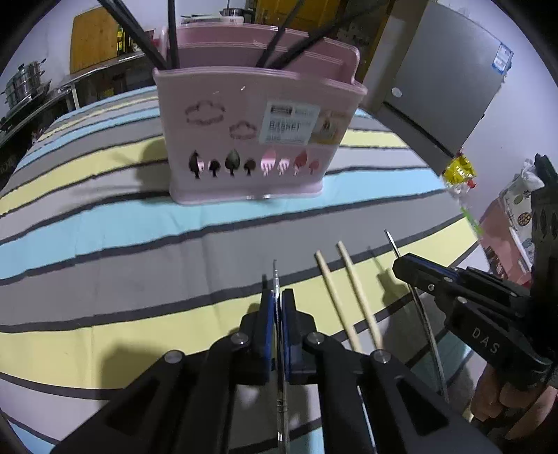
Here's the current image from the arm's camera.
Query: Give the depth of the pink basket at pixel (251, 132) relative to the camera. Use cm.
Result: 13.2 cm.
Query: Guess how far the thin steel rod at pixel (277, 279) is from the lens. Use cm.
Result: 13.8 cm.
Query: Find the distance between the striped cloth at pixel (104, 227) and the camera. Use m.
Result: 0.136 m.
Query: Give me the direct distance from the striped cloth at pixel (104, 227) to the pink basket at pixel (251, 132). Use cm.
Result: 14.0 cm.
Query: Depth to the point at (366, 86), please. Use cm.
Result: 218.1 cm.
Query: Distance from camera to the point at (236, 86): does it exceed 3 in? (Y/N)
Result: Y.
